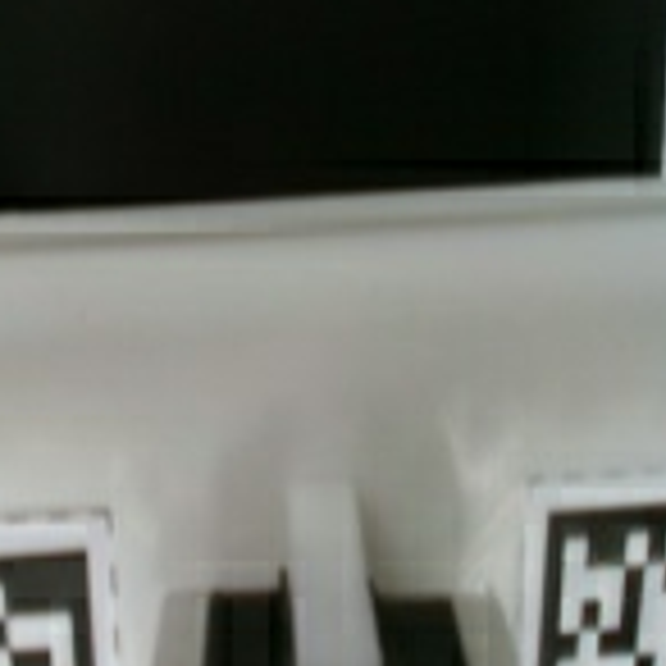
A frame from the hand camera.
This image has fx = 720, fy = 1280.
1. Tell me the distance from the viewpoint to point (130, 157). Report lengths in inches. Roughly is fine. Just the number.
5
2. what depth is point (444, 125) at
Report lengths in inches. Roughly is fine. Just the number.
6
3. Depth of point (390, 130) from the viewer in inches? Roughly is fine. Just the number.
6
